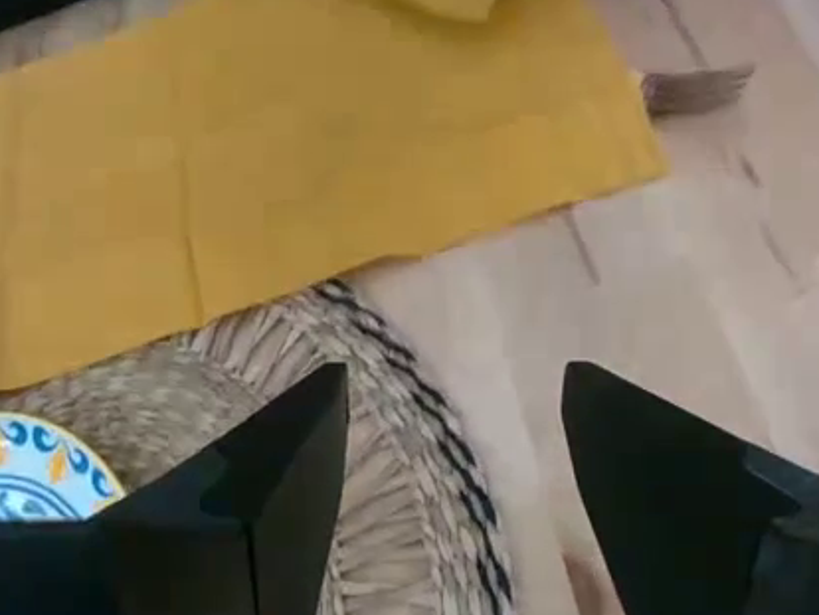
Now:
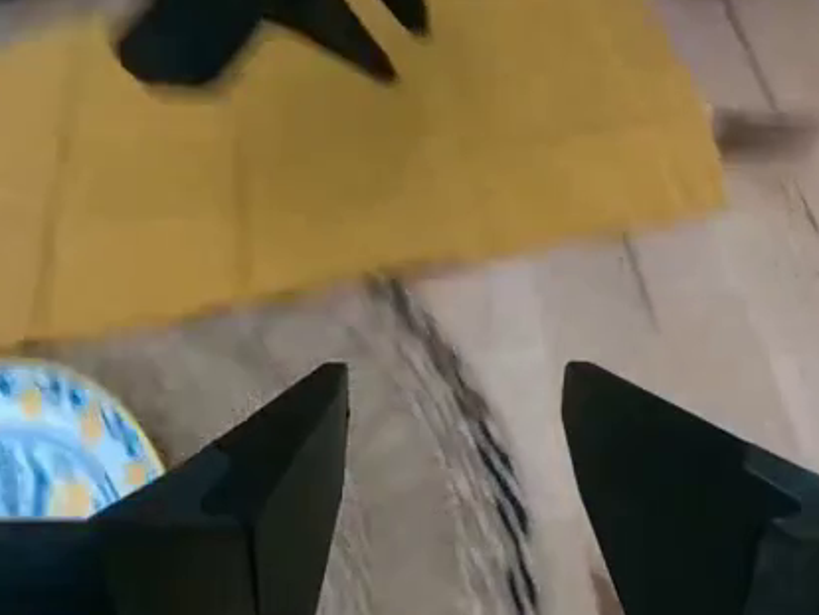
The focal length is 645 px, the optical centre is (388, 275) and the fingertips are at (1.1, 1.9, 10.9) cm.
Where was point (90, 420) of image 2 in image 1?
[56, 464]
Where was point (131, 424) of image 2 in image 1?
[96, 463]
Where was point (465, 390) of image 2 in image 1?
[422, 385]
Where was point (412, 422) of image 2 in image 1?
[372, 422]
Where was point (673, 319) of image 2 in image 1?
[622, 291]
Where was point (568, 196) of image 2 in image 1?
[507, 181]
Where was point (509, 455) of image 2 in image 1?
[470, 447]
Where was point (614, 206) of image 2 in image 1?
[553, 186]
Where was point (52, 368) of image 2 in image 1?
[17, 419]
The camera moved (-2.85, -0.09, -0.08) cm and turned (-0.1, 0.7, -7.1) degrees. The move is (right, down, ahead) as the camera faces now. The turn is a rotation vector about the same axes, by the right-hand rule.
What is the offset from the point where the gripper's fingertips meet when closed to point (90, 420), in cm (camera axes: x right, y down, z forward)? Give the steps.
Same point in image 1: (56, 464)
Lens distortion: small
Without the rotation = (56, 464) rotated by (0.1, -0.7, 7.1) degrees = (25, 421)
Disparity in x = 25 - 90 = -65 px
Pixels from centre = 25 - 388 = -363 px
Depth = (focal length · move right - pixels from centre · move ahead) / disparity = (645 · (-2.85) - (-363) · (-0.08)) / (-65) = (-1838.25 - 29.04) / (-65) = -1867.29 / (-65) = 28.7 cm
Right of the camera = (x - centre x) · depth / focal length = (90 - 388) · 28.7 / 645 = -13.3 cm
Down from the camera = (y - centre y) · depth / focal length = (420 - 275) · 28.7 / 645 = 6.5 cm
From the fingertips = (right, down, depth) - fingertips = (-13.3, 6.5, 28.7) - (1.1, 1.9, 10.9) = (-14.4, 4.6, 17.8) cm
Would the fingertips close on that exact spot? no
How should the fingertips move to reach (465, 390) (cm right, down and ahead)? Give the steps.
Same point in image 1: (422, 385)
Lens distortion: small
Without the rotation = (422, 385) rotated by (0.1, -0.7, 7.1) degrees = (400, 387)
Disparity in x = 400 - 465 = -65 px
Pixels from centre = 400 - 388 = 12 px
Depth = (focal length · move right - pixels from centre · move ahead) / disparity = (645 · (-2.85) - 12 · (-0.08)) / (-65) = (-1838.25 - (-0.96)) / (-65) = -1837.29 / (-65) = 28.3 cm
Right of the camera = (x - centre x) · depth / focal length = (465 - 388) · 28.3 / 645 = 3.4 cm
Down from the camera = (y - centre y) · depth / focal length = (390 - 275) · 28.3 / 645 = 5.0 cm
From the fingertips = (right, down, depth) - fingertips = (3.4, 5.0, 28.3) - (1.1, 1.9, 10.9) = (2.3, 3.1, 17.4) cm
Would the fingertips close on that exact spot? no
